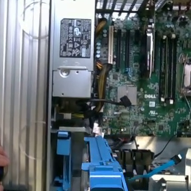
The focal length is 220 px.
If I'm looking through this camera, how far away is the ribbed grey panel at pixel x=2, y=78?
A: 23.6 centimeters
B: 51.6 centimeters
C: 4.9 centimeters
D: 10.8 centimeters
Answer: B: 51.6 centimeters
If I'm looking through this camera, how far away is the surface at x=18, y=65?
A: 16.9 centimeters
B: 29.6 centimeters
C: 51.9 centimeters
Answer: C: 51.9 centimeters
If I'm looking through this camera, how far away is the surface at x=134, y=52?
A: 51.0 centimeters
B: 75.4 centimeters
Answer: A: 51.0 centimeters
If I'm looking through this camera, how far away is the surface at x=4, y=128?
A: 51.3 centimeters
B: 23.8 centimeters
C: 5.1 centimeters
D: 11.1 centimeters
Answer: A: 51.3 centimeters
